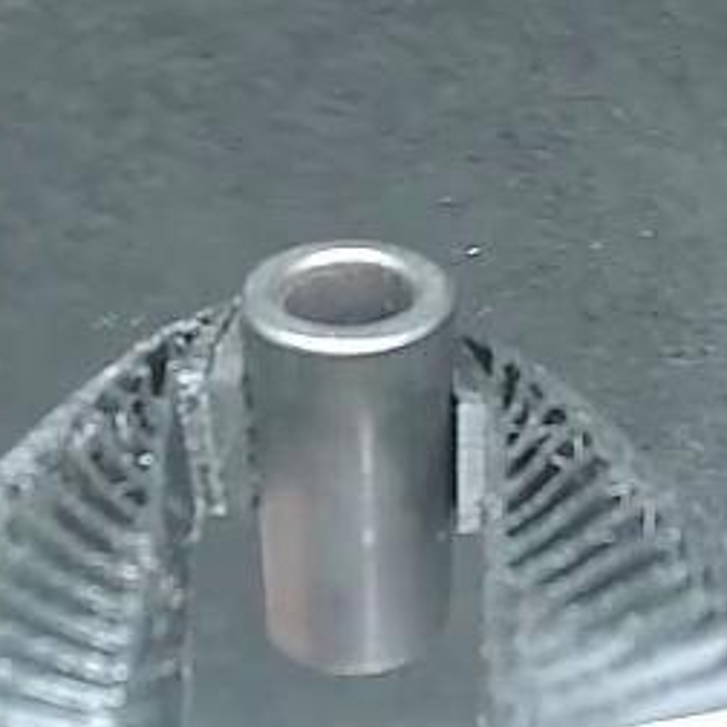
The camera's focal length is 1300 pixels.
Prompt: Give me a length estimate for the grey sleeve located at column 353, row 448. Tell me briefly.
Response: Taking its longest dimension, the grey sleeve located at column 353, row 448 measures about 4.5cm.

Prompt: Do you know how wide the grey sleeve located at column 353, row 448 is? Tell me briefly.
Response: The grey sleeve located at column 353, row 448 has a width of 2.0cm.

